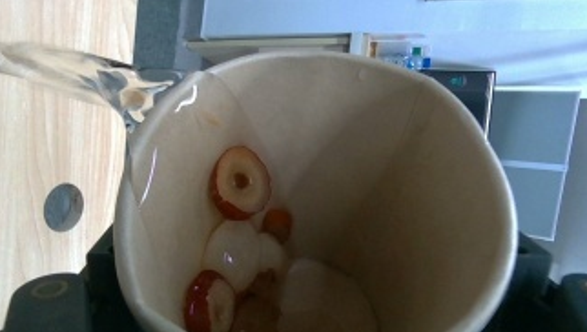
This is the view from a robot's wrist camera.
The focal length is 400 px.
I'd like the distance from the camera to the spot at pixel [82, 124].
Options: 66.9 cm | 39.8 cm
39.8 cm

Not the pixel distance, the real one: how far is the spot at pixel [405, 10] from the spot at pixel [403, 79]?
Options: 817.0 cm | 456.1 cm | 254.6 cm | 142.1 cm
142.1 cm

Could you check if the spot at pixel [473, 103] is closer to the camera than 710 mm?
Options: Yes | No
No

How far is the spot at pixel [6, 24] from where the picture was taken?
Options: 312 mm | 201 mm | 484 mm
312 mm

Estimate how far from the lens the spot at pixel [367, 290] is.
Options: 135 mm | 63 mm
135 mm

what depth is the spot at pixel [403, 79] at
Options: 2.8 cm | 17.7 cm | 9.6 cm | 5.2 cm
9.6 cm

